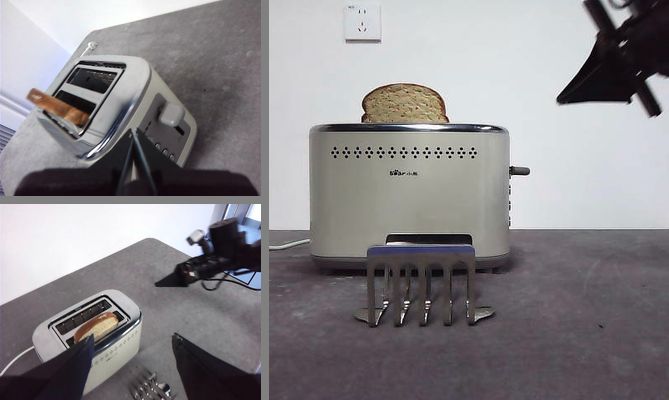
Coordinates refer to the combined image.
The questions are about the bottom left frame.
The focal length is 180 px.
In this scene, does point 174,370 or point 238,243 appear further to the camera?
point 174,370

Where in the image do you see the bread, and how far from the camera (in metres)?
(96,327), 0.394 metres

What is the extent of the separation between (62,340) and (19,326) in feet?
1.12

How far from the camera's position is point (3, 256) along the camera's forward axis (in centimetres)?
62.3

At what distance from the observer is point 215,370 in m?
0.08

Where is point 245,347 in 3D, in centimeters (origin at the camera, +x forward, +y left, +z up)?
(61.4, -36.8, -14.9)

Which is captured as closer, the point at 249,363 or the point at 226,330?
the point at 249,363

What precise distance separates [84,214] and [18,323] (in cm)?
48.5

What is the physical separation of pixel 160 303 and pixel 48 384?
68.8cm

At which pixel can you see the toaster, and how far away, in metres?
[118,343], 0.429 metres

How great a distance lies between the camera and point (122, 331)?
43.1 centimetres

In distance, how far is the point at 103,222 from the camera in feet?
2.72

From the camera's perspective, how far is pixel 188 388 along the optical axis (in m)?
0.10

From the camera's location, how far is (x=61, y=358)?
0.306 ft

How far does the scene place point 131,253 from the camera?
989 millimetres

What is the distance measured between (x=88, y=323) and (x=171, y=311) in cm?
41.2

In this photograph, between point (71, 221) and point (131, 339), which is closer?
point (131, 339)

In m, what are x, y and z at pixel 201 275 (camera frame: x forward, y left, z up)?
(0.459, -0.169, 0.066)

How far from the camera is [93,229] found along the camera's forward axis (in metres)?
0.81
